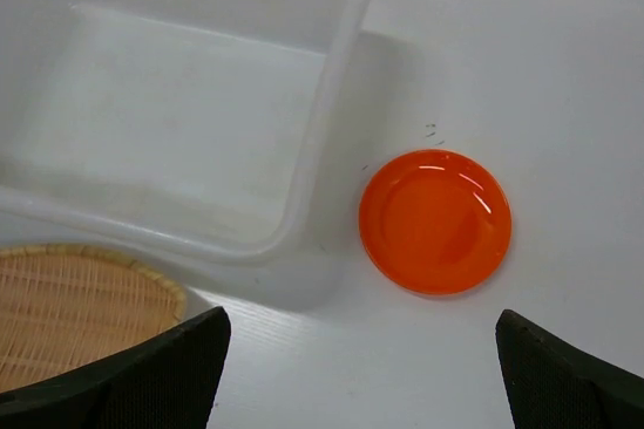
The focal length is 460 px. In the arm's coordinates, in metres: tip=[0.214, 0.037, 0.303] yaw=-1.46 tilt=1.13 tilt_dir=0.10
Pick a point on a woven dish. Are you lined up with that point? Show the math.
Woven dish: pixel (73, 305)
Going straight down, the gripper lands at: (369, 358)
Gap right in the picture ≈ -0.283 m
Gap up in the picture ≈ 0.048 m
Picture right, in the arm's axes = (cos(yaw), sin(yaw)) = (cos(-1.46), sin(-1.46)) = (0.111, -0.994)
Picture up, in the arm's axes = (-sin(yaw), cos(yaw)) = (0.994, 0.111)
Move = gap right · picture right + gap up · picture up = -0.283 · (0.111, -0.994) + 0.048 · (0.994, 0.111) = (0.016, 0.287) m
New position = tip + move = (0.214, 0.037) + (0.016, 0.287) = (0.230, 0.324) m
Length of the move = √(0.016² + 0.287²) = 0.287 m
Lined up (within 0.02 m)? 0.287 ≥ 0.02, so no
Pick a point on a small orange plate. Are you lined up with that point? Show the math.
Small orange plate: pixel (435, 223)
Going straight down, the gripper lands at: (369, 358)
Gap right in the picture ≈ 0.065 m
Gap up in the picture ≈ 0.134 m
Picture right, in the arm's axes = (cos(yaw), sin(yaw)) = (cos(-1.46), sin(-1.46)) = (0.111, -0.994)
Picture up, in the arm's axes = (-sin(yaw), cos(yaw)) = (0.994, 0.111)
Move = gap right · picture right + gap up · picture up = 0.065 · (0.111, -0.994) + 0.134 · (0.994, 0.111) = (0.140, -0.050) m
New position = tip + move = (0.214, 0.037) + (0.140, -0.050) = (0.354, -0.013) m
Length of the move = √(0.140² + (-0.050)²) = 0.149 m
Lined up (within 0.02 m)? 0.149 ≥ 0.02, so no
